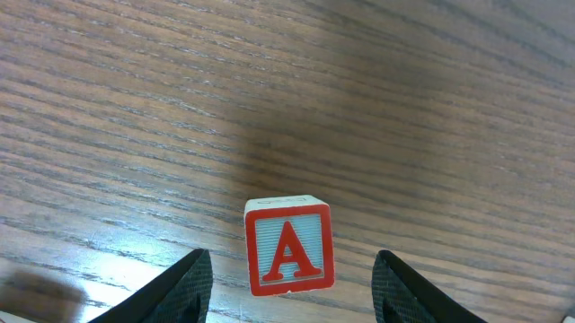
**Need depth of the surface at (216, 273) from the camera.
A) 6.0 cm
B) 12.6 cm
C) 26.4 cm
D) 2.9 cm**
B

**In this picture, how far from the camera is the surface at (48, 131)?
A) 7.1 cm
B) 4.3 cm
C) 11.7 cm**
C

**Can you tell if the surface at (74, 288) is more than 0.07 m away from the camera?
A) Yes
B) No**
A

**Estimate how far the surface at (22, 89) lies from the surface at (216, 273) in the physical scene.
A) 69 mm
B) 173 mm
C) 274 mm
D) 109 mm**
D

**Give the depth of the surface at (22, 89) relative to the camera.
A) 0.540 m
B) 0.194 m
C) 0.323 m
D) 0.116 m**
D

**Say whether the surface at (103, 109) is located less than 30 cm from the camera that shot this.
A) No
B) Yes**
B

